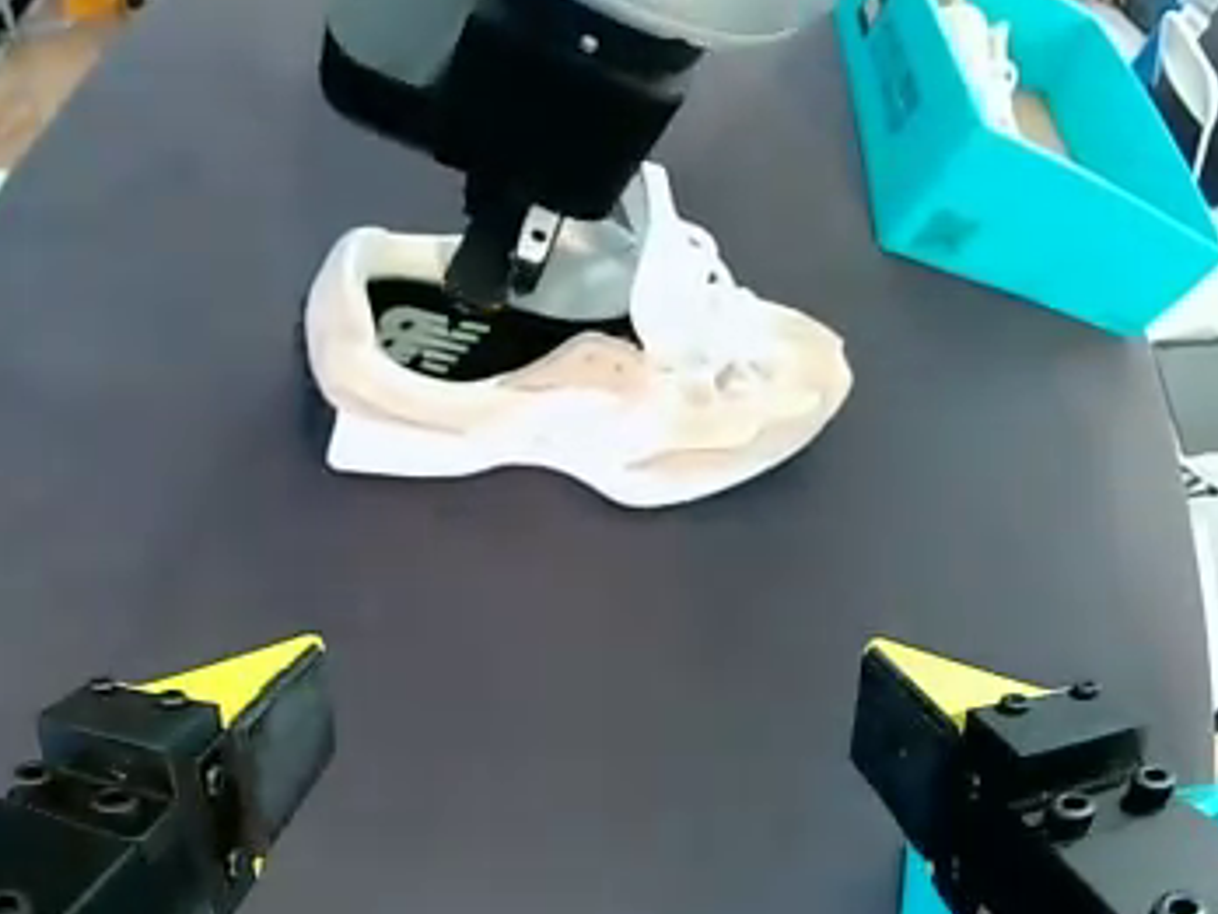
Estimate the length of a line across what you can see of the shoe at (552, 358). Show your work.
Physical size ≈ 22.6 cm
Edges: (330, 408), (781, 308)
Apparent size = sqrt((781 - 330)^2 + (408 - 308)^2) = 462 px
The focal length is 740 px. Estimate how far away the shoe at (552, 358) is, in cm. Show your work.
Depth = focal length * physical size / apparent size = 740 * 22.6 / 462 = 36.2 cm
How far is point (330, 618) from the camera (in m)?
0.32
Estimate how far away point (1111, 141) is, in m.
0.60
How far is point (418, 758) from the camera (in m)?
0.30
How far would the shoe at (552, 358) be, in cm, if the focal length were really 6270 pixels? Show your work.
Depth = focal length * physical size / apparent size = 6270 * 22.6 / 462 = 306.7 cm
